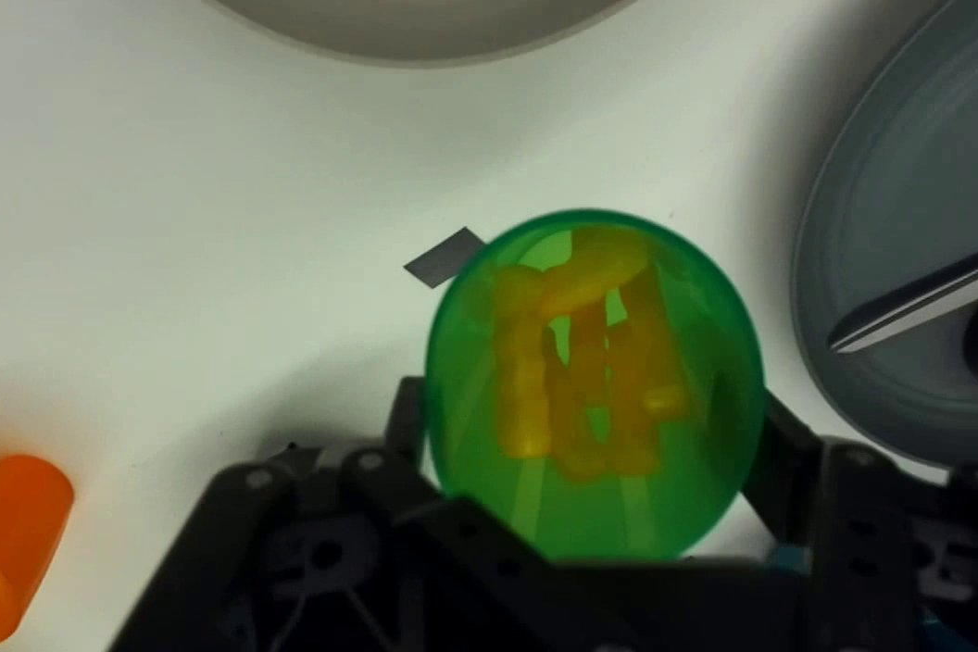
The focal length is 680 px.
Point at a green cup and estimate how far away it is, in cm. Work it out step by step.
Pixel: (596, 511)
Edges: (426, 384), (763, 384)
Size in the image = 763 - 426 = 337 px
Real size ≈ 7.3 cm
Distance = focal length · real size / size in the image = 680 · 7.3 / 337 = 14.7 cm
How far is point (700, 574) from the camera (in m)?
0.09
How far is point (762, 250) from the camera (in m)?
0.32
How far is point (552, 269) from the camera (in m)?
0.17
